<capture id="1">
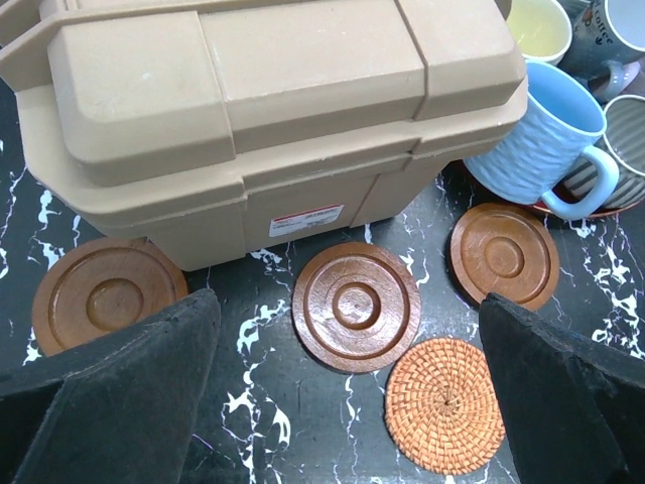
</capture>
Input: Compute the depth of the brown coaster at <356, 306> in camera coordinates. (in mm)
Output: About 368 mm.
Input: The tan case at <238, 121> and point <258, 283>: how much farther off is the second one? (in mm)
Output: About 191 mm.
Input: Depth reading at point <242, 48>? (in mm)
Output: About 180 mm.
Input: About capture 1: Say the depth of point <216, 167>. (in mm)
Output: About 193 mm.
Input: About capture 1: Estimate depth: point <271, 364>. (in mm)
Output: About 349 mm.
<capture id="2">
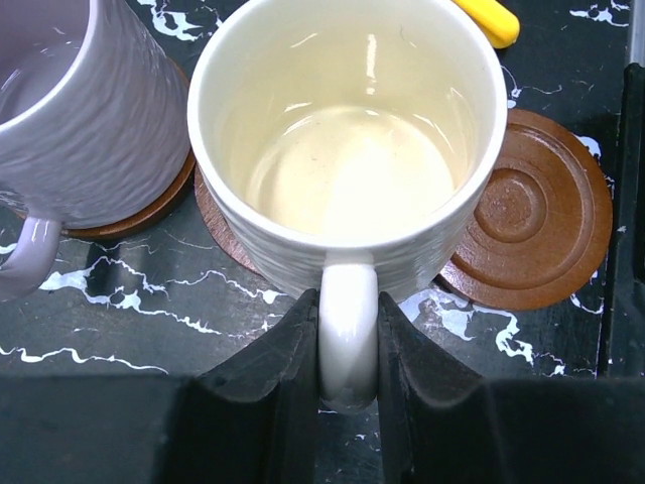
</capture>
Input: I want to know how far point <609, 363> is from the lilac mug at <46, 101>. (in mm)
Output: About 274 mm.
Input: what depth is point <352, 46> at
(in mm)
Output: About 153 mm.
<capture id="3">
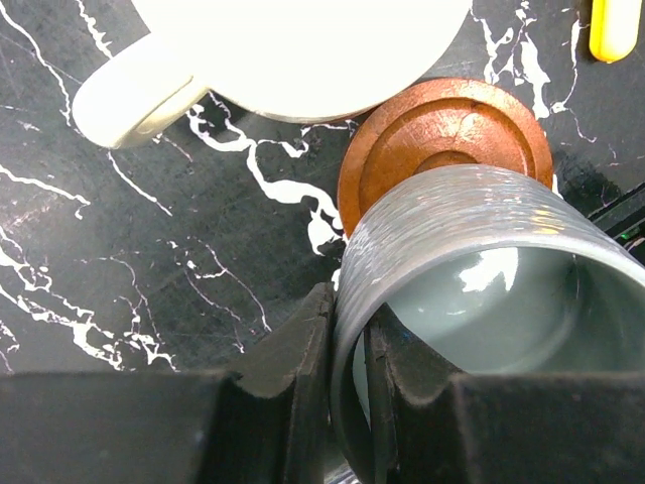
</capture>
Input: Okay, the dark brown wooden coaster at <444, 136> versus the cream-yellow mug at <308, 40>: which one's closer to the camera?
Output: The cream-yellow mug.
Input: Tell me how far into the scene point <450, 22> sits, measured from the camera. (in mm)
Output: About 109 mm.
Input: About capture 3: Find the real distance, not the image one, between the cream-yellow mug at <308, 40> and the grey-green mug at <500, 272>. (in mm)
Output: About 116 mm.
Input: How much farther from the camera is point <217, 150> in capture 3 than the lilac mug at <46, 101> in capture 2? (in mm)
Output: 74 mm.
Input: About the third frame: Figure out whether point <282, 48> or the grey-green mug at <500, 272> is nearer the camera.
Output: Point <282, 48>.
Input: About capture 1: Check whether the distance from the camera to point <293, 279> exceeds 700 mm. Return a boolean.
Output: False
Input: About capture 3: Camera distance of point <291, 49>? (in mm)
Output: About 114 mm.
